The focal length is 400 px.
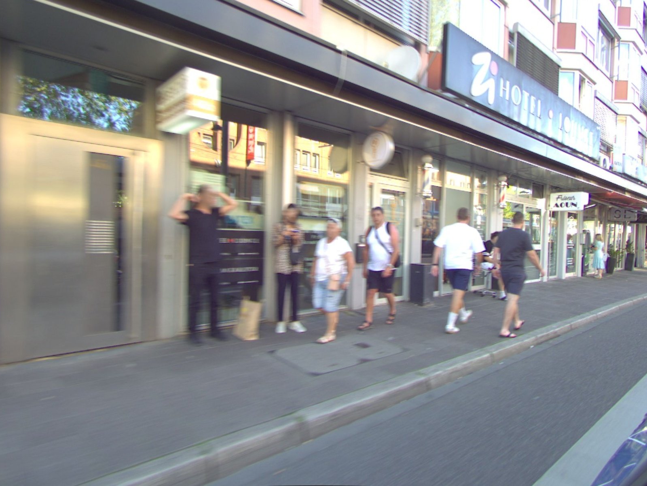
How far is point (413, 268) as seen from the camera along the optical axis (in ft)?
26.0

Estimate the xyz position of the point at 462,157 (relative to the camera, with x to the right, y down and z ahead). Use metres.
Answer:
(3.16, -1.88, 9.17)

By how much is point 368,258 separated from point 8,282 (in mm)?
4382

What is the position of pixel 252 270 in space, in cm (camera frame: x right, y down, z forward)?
(-100, 37, 561)

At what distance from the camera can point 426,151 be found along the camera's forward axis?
790cm

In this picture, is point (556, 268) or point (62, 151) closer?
point (62, 151)

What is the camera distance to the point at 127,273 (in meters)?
4.45

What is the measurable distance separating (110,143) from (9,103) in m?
0.90

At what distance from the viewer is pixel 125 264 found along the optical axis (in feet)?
14.3

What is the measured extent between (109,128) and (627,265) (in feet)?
73.6

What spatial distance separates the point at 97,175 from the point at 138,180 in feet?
1.38

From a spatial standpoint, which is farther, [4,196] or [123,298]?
[123,298]

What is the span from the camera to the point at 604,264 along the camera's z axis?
16.9 meters

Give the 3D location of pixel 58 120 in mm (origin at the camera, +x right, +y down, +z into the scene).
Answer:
(-2763, -1224, 4135)

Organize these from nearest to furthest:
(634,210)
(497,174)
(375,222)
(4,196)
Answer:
(4,196) < (375,222) < (497,174) < (634,210)

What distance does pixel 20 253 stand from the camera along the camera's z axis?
382 centimetres

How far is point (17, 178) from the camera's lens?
3792 mm

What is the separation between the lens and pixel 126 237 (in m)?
4.45

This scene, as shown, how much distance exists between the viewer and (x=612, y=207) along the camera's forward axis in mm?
16930

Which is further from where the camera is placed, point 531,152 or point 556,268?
point 556,268

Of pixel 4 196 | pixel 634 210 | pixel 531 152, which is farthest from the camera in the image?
pixel 634 210

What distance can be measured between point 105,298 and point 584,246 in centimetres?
1598

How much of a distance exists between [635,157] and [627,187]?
12.9ft
